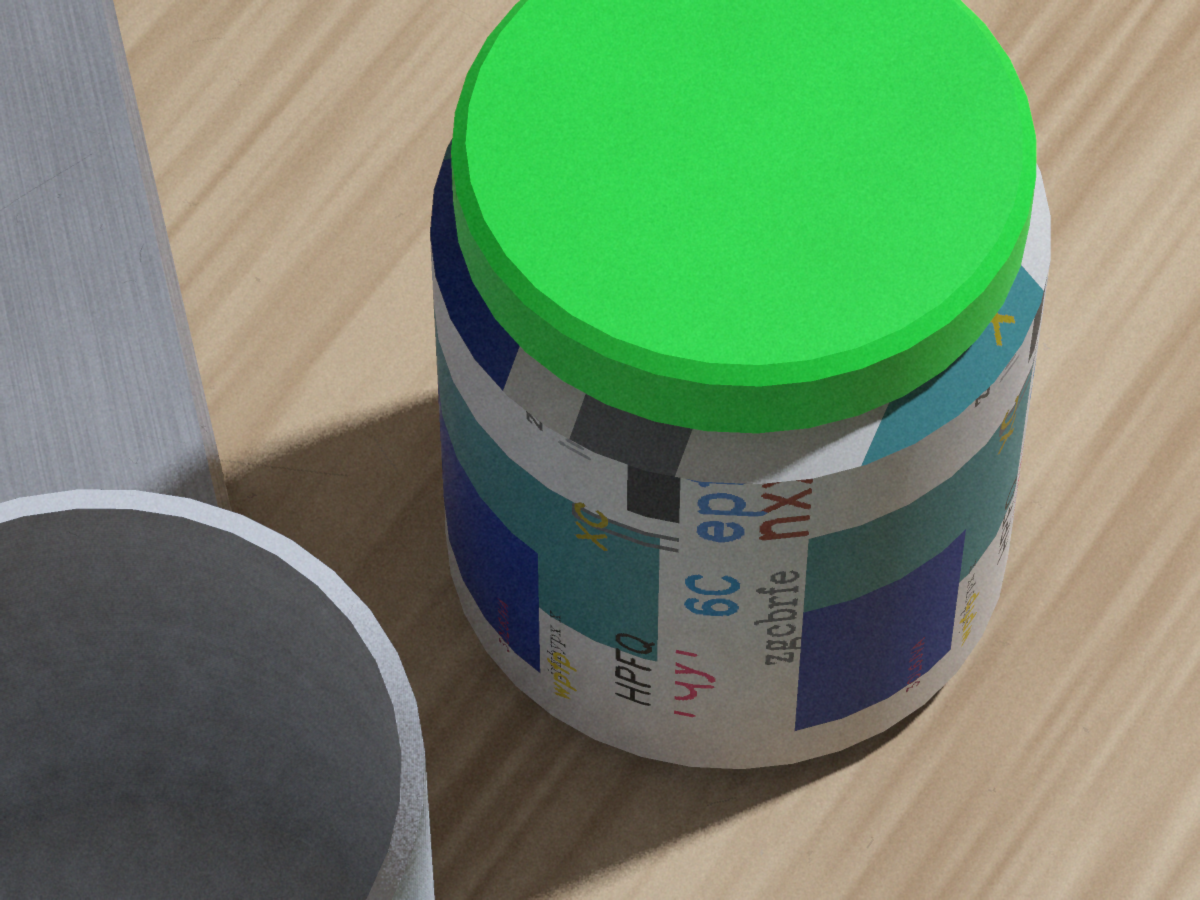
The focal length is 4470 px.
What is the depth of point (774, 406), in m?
0.586
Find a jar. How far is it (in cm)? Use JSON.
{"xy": [735, 361], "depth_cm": 58.1}
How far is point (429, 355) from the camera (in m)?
0.707
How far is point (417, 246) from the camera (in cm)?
71.9
